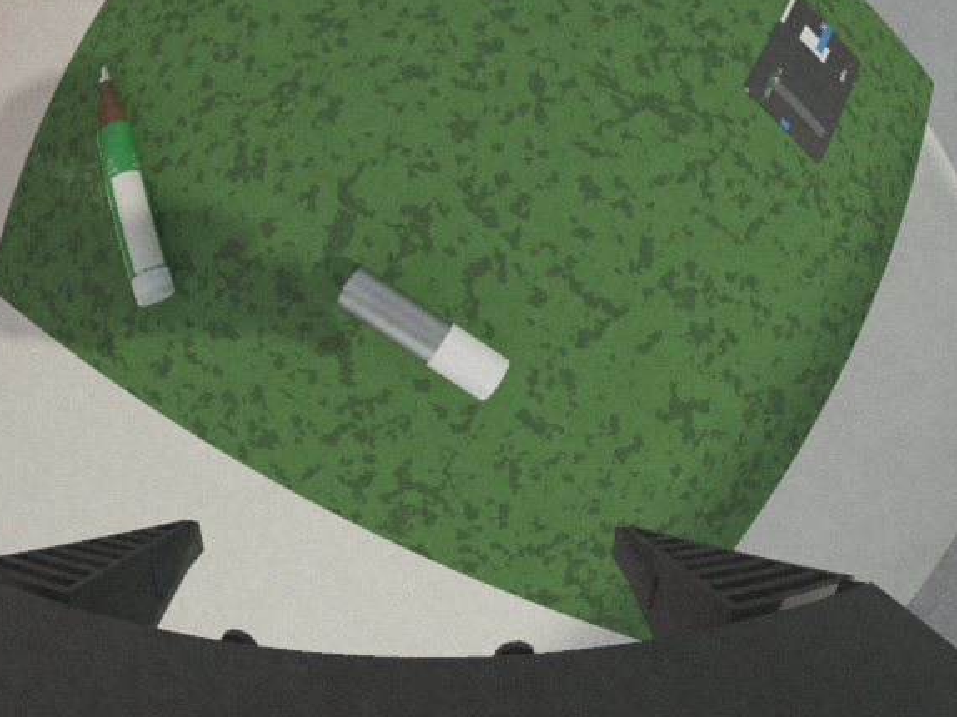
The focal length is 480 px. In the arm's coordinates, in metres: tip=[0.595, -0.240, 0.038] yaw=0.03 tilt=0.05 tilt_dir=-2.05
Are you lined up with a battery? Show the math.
Battery: at (422, 332)
Spot straight below the gripper: (421, 424)
Offset right in the picture ≈ 0.001 m
Offset up in the picture ≈ 0.039 m
Picture right, in the arm's axes = (cos(yaw), sin(yaw)) = (cos(0.03), sin(0.03)) = (1.000, 0.030)
Picture up, in the arm's axes = (-sin(yaw), cos(yaw)) = (-0.030, 1.000)
Move = offset right × picture right + offset up × picture up = 0.001 × (1.000, 0.030) + 0.039 × (-0.030, 1.000) = (0.000, 0.039) m
Target = tip + move = (0.595, -0.240) + (0.000, 0.039) = (0.595, -0.201) m
Length of the move = √(0.000² + 0.039²) = 0.039 m
Lined up (within 0.02 m)? 0.039 ≥ 0.02, so no
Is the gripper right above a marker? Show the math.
Marker: at (130, 200)
Spot straight below the gripper: (421, 424)
Offset right in the picture ≈ -0.119 m
Offset up in the picture ≈ 0.096 m
Picture right, in the arm's axes = (cos(yaw), sin(yaw)) = (cos(0.03), sin(0.03)) = (1.000, 0.030)
Picture up, in the arm's axes = (-sin(yaw), cos(yaw)) = (-0.030, 1.000)
Move = offset right × picture right + offset up × picture up = -0.119 × (1.000, 0.030) + 0.096 × (-0.030, 1.000) = (-0.122, 0.092) m
Target = tip + move = (0.595, -0.240) + (-0.122, 0.092) = (0.473, -0.148) m
Length of the move = √((-0.122)² + 0.092²) = 0.153 m
Lined up (within 0.02 m)? 0.153 ≥ 0.02, so no
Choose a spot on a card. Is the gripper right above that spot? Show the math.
Card: at (804, 77)
Spot straight below the gripper: (421, 424)
Offset right in the picture ≈ 0.183 m
Offset up in the picture ≈ 0.173 m
Picture right, in the arm's axes = (cos(yaw), sin(yaw)) = (cos(0.03), sin(0.03)) = (1.000, 0.030)
Picture up, in the arm's axes = (-sin(yaw), cos(yaw)) = (-0.030, 1.000)
Move = offset right × picture right + offset up × picture up = 0.183 × (1.000, 0.030) + 0.173 × (-0.030, 1.000) = (0.178, 0.178) m
Target = tip + move = (0.595, -0.240) + (0.178, 0.178) = (0.773, -0.062) m
Length of the move = √(0.178² + 0.178²) = 0.252 m
Lined up (within 0.02 m)? 0.252 ≥ 0.02, so no
